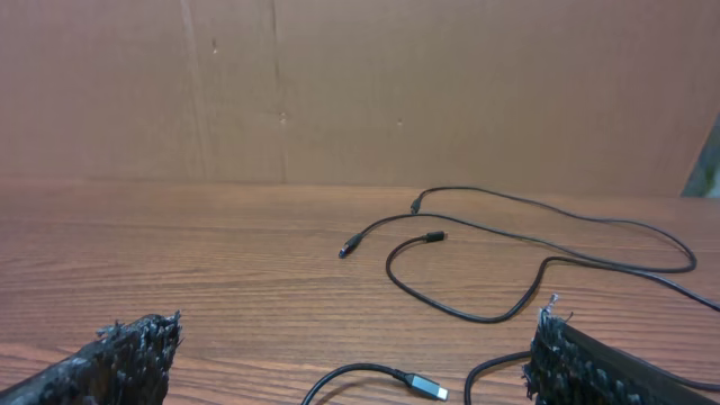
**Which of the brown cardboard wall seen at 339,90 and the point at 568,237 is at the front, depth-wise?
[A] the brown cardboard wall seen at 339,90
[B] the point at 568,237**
B

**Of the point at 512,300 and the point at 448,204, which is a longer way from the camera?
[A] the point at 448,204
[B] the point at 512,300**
A

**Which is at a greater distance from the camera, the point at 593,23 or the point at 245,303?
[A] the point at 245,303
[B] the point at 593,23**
B

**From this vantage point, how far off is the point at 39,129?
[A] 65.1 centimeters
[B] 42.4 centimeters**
A

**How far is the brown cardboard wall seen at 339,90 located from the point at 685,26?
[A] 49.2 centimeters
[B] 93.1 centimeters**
A

